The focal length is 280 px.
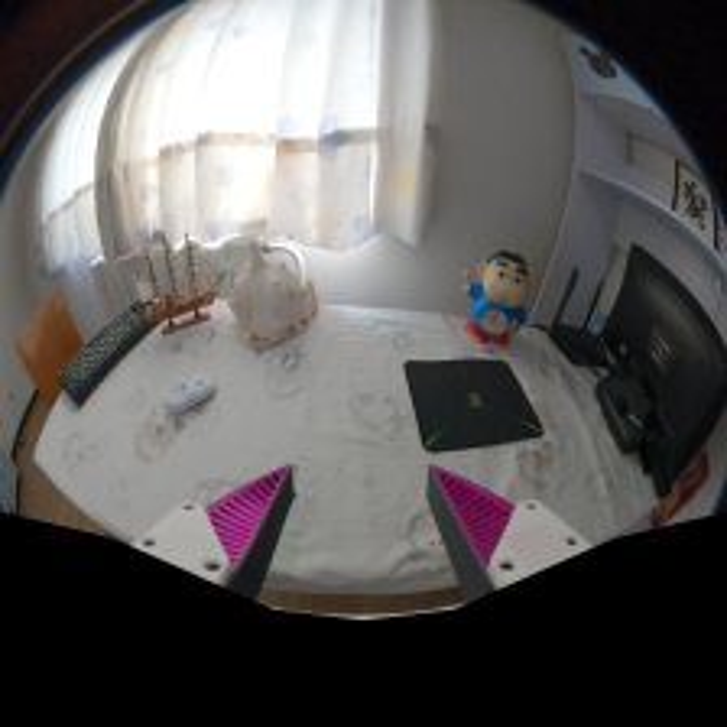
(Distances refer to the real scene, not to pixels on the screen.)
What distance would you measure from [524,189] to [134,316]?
1.161m

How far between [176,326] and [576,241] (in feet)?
3.952

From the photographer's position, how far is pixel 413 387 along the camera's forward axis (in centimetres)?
50.9

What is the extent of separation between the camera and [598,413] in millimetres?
486

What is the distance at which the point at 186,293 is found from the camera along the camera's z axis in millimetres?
548

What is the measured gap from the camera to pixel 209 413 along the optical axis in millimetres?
416

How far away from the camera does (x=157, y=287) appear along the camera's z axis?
477 millimetres

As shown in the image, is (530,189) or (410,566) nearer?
(410,566)

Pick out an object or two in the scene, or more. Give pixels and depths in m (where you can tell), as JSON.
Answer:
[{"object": "black keyboard", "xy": [108, 348]}, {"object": "small grey mouse", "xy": [189, 397], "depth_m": 0.409}, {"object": "black monitor", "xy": [660, 335]}, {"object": "white patterned tablecloth", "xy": [342, 439], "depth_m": 0.416}, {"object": "small rack", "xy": [180, 300], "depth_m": 0.534}]

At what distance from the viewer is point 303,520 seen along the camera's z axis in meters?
0.314

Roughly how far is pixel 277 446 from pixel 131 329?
19.19 inches

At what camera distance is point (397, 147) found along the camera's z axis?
604mm

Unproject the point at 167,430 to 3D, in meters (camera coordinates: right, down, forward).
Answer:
(-0.325, 0.112, 0.376)

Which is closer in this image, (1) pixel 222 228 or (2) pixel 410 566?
(2) pixel 410 566

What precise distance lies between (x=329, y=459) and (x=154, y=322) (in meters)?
0.555

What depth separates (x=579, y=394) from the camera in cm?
53.1

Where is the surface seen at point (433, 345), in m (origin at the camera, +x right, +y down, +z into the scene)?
(0.152, -0.037, 0.611)

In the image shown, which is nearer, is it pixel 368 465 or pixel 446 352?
pixel 368 465
